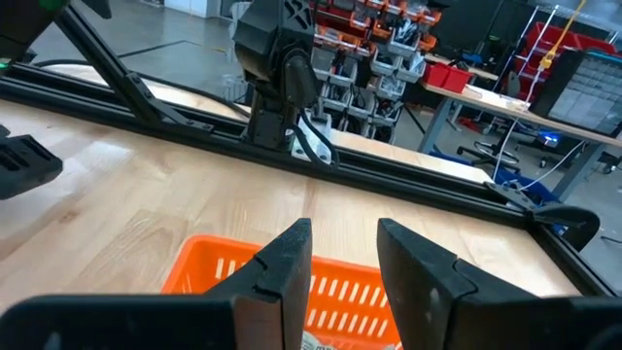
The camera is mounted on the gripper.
Operator: Sideways adjustment for the orange bin at (348, 321)?
Robot: Right: 1.2 centimetres
Operator: how far ahead along the gripper direction is the orange bin at (348, 321)
Robot: 6.2 centimetres
Operator: Looking at this wrist-camera photo, should the end effector go up or down to be pointed right at the orange bin at (348, 321)?
Robot: Down
